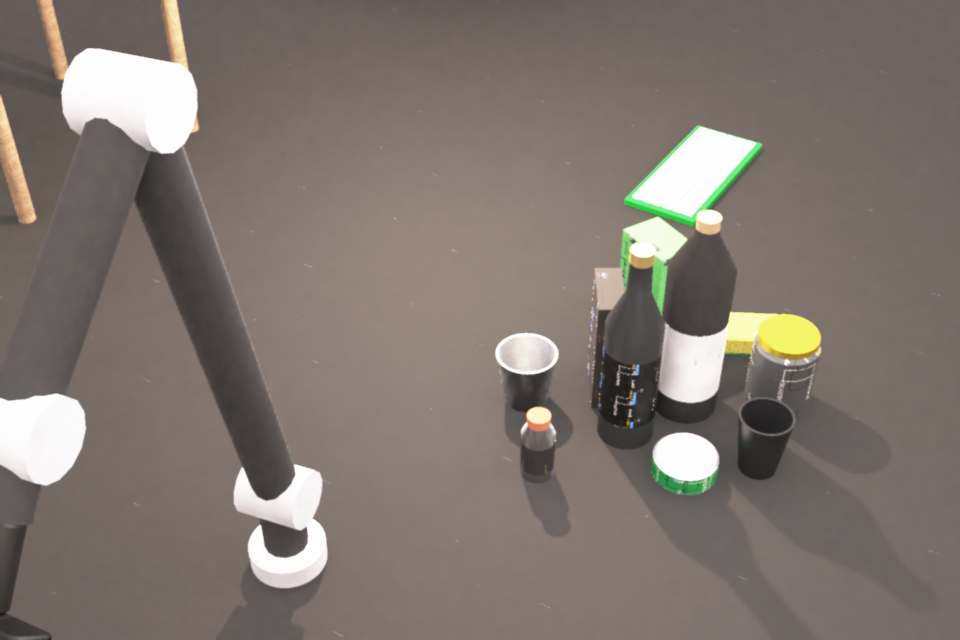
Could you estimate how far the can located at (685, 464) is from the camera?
1.50 m
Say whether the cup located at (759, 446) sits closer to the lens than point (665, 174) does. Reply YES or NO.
YES
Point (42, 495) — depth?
1.51 m
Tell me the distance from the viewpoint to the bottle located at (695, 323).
1.50 m
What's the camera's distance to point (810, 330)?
1.57 m
